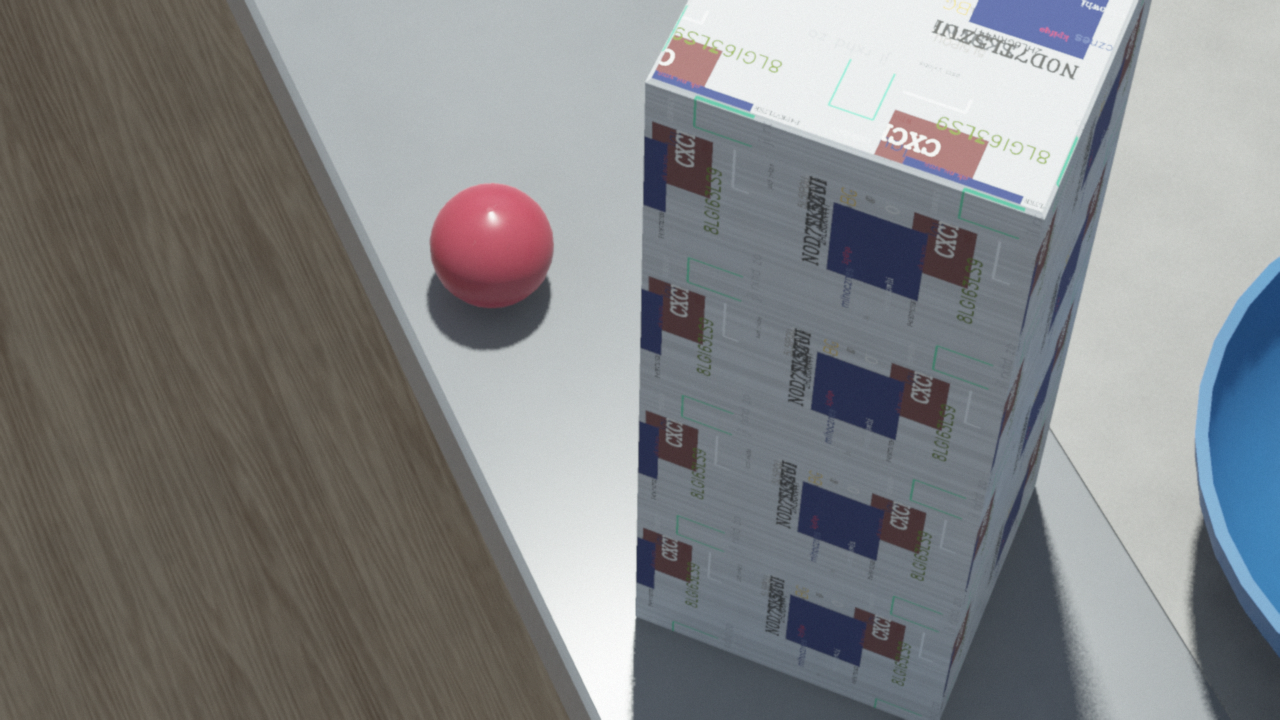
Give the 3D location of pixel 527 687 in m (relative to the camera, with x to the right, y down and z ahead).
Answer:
(-0.062, 0.180, 1.688)

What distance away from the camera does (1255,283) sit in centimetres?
72.4

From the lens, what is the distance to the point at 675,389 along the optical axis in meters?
0.636

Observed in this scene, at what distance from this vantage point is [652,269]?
0.603m

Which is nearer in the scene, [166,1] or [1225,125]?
[1225,125]

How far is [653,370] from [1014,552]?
14.5 centimetres

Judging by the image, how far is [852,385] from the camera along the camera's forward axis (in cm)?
60.7

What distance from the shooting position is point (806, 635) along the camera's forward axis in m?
0.702

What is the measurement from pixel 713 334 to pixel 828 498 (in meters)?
0.055

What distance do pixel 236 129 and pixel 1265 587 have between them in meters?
1.251

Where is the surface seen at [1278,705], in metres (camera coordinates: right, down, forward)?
(0.149, 0.081, 0.719)

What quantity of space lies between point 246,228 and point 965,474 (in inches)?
50.06

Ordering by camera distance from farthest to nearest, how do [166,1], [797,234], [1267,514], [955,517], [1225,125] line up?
[166,1]
[1225,125]
[1267,514]
[955,517]
[797,234]

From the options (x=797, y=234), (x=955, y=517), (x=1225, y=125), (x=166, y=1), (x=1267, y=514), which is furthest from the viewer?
(x=166, y=1)

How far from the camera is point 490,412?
2.493 ft

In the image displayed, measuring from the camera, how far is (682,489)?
2.197 feet

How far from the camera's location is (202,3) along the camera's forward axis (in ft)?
6.362

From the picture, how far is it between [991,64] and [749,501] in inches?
5.58

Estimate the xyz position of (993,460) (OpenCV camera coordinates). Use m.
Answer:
(0.070, 0.020, 0.610)

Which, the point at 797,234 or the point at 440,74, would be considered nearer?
the point at 797,234

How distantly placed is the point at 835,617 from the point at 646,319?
0.105m

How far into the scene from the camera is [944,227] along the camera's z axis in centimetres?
55.2
